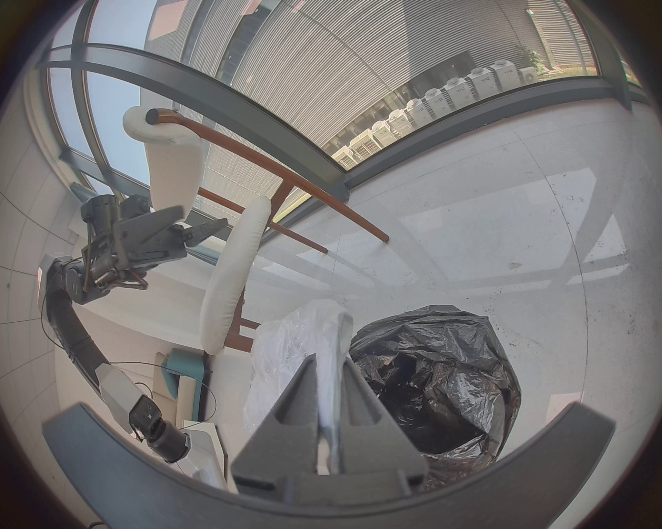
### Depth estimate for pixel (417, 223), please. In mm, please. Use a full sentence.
The camera sees pixel (417, 223) at a depth of 503 mm.

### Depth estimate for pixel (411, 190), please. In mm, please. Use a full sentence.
The camera sees pixel (411, 190) at a depth of 552 mm.

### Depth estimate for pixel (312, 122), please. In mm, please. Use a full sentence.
The camera sees pixel (312, 122) at a depth of 588 mm.

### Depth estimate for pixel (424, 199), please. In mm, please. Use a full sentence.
The camera sees pixel (424, 199) at a depth of 505 mm.

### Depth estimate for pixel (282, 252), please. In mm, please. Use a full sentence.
The camera sees pixel (282, 252) at a depth of 1197 mm.

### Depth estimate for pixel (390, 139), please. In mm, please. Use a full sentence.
The camera sees pixel (390, 139) at a depth of 592 mm.

